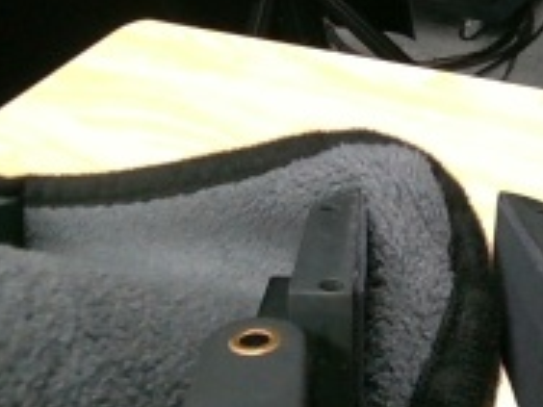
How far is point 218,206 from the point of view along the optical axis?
16.1cm

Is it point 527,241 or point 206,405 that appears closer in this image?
point 206,405

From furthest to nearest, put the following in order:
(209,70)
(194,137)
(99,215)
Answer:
(209,70), (194,137), (99,215)

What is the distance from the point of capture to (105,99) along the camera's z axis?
0.507m

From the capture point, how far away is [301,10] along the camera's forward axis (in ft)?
4.806

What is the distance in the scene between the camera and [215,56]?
0.500 meters

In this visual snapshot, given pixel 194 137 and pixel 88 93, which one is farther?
pixel 88 93

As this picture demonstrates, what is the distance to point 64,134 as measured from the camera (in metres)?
0.485

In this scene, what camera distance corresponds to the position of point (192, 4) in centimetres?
148.0

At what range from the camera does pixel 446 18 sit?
1652 mm

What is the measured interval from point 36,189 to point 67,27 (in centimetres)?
120.6

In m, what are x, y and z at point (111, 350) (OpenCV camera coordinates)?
(-0.021, 0.020, 0.090)

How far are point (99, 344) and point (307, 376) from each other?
3.6 centimetres

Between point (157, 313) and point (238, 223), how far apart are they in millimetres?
60

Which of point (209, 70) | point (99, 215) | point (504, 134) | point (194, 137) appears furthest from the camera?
point (209, 70)

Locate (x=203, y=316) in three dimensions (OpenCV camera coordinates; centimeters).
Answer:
(-1.0, 1.7, 10.0)

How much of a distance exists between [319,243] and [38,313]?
0.125ft

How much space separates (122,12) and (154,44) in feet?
2.939

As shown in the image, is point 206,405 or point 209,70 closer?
point 206,405

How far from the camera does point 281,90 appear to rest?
428 millimetres

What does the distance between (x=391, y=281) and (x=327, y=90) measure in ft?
1.067

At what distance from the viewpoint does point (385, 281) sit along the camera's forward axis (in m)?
0.096

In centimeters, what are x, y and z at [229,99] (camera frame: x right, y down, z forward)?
(-2.7, -7.1, 44.2)
